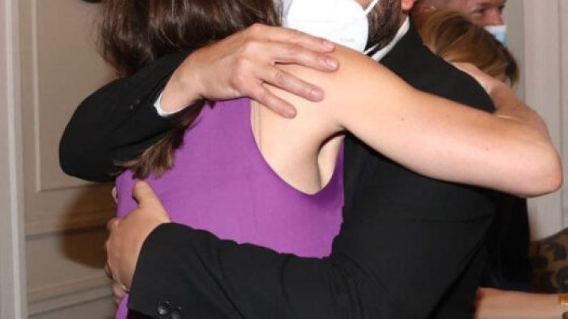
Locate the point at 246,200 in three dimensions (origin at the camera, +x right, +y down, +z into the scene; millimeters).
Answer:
(-39, 43, 1270)

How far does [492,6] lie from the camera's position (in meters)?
3.00

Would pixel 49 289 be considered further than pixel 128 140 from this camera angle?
Yes

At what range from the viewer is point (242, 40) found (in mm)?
1299

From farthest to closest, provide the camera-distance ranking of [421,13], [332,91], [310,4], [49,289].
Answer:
1. [49,289]
2. [421,13]
3. [310,4]
4. [332,91]

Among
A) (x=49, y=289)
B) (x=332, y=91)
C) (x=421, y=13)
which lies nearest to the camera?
(x=332, y=91)

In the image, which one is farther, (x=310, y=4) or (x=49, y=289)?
(x=49, y=289)

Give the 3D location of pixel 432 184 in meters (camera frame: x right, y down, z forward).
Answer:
(0.16, 0.03, 1.29)

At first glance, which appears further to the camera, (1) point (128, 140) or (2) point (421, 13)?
(2) point (421, 13)

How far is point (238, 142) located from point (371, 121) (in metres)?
0.15

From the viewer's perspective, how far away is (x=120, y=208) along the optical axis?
4.69ft

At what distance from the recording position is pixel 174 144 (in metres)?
1.34

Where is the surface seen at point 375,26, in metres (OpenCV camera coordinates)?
(0.11, -0.17, 1.54)

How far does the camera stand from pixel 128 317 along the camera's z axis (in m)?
1.35

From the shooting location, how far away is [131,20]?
140 cm

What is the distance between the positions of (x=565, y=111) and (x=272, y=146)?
11.8ft

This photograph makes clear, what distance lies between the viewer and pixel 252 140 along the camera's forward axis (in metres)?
1.27

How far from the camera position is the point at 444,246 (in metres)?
1.30

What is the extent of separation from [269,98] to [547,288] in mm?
2877

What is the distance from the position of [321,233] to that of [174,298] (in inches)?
6.8

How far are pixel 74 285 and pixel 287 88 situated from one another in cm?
354

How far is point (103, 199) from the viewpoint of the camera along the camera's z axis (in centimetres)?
485
